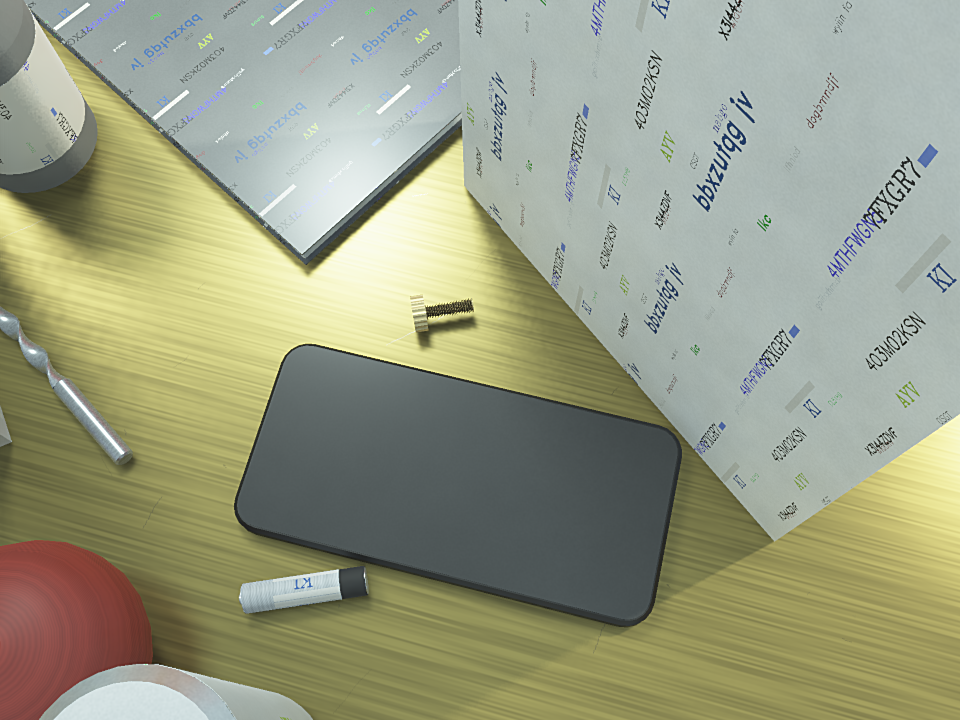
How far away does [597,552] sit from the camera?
366 millimetres

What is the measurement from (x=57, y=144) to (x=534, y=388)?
0.703ft

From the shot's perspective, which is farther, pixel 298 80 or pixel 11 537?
pixel 298 80

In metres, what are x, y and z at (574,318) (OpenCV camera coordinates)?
(0.038, -0.017, 0.407)

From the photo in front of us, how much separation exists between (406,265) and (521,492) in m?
0.11

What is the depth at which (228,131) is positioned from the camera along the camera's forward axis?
0.42 m

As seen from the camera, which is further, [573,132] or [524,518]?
[524,518]

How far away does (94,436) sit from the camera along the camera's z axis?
383mm

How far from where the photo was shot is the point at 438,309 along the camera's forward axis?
0.40 m

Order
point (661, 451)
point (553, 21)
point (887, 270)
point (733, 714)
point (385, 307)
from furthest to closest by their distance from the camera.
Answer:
point (385, 307), point (661, 451), point (733, 714), point (553, 21), point (887, 270)

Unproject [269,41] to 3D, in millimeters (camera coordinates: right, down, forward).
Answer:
(-91, -138, 441)

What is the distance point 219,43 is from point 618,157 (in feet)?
0.74

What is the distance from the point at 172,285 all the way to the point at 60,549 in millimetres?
125

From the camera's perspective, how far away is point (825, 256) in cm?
23.6

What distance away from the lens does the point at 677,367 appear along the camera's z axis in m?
0.35

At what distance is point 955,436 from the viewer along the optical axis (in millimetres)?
389

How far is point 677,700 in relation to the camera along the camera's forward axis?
356 mm
